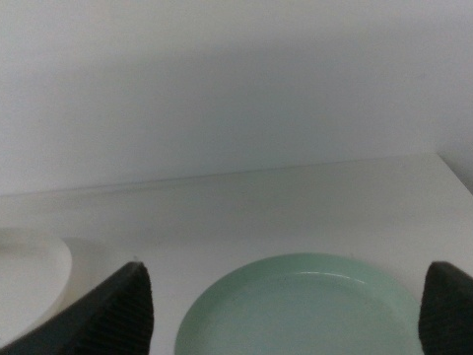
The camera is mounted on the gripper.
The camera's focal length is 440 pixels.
how do i move the hand so it points straight at the green bowl located at (299,304), left/right and up/down
(Unit: cm)
Answer: 2.5 cm to the right, then 15.9 cm down.
How much further along its pointing direction must the tool tip go to reach the level of the green bowl located at (299,304)? (Unit: cm)
Answer: 22.1 cm.
